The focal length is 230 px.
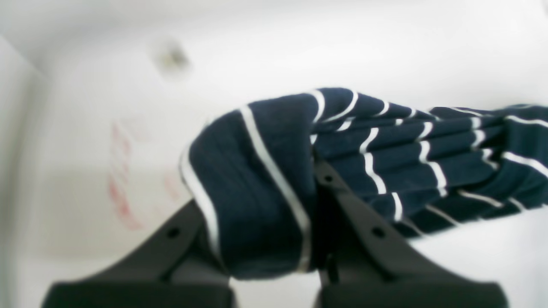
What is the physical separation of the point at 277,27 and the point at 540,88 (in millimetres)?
409

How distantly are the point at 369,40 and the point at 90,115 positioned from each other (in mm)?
450

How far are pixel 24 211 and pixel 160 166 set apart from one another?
0.619 ft

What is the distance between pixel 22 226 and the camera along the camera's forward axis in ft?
0.969

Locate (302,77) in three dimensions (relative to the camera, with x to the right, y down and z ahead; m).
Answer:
(0.036, -0.122, 0.359)

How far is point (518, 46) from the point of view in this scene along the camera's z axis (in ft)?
1.180

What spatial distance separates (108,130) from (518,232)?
55.2 centimetres

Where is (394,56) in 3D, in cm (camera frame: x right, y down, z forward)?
(18.2, -15.8, 36.4)

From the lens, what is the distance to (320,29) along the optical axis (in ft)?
1.274

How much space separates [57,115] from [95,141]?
0.090m

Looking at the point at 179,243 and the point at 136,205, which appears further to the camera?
the point at 136,205

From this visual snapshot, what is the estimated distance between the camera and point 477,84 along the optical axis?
341mm

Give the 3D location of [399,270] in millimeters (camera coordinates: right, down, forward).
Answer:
(28, 27, 54)

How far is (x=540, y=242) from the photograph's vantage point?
26.7 centimetres

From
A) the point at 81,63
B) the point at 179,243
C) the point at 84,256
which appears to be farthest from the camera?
the point at 81,63

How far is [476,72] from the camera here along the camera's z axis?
0.348 metres

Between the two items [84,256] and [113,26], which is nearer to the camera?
[84,256]

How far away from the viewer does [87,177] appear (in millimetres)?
314

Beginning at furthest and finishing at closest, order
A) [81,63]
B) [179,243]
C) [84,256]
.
[81,63] → [84,256] → [179,243]

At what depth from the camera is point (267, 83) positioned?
35.7 cm

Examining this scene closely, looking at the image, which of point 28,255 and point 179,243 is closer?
point 179,243

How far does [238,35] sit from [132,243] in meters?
0.346

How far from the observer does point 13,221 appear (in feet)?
0.980
